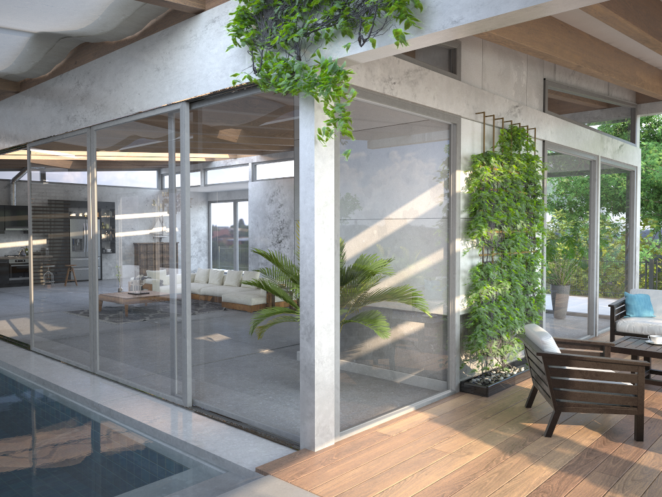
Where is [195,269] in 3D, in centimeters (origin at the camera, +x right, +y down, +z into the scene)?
(-122, 19, 516)

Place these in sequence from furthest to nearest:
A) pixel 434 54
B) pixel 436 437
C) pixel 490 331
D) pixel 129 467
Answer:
pixel 490 331
pixel 434 54
pixel 436 437
pixel 129 467

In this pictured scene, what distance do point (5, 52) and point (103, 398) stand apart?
3956mm

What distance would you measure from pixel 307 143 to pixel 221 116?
117 cm

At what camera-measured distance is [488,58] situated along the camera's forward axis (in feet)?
19.3

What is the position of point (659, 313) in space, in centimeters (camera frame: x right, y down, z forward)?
(433, 86, 756)

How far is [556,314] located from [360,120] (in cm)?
443

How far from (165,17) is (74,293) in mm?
3341

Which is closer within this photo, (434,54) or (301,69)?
(301,69)

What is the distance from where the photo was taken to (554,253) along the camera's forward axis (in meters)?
7.35

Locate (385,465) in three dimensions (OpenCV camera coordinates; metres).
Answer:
(0.36, 1.45, 3.82)

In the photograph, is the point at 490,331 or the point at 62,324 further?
the point at 62,324

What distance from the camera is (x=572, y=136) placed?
298 inches

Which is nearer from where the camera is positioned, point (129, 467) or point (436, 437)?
point (129, 467)

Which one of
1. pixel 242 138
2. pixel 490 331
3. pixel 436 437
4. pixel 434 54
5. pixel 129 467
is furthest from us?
pixel 490 331

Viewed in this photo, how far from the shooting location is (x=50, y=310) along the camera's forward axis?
7.16m

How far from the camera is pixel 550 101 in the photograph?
7.16 metres

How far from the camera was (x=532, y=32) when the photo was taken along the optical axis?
5.41 m

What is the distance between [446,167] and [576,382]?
2200mm

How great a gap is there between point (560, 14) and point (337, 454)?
469cm

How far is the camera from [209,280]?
16.5ft

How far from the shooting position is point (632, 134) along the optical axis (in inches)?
385

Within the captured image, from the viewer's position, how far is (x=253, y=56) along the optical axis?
4.27 meters
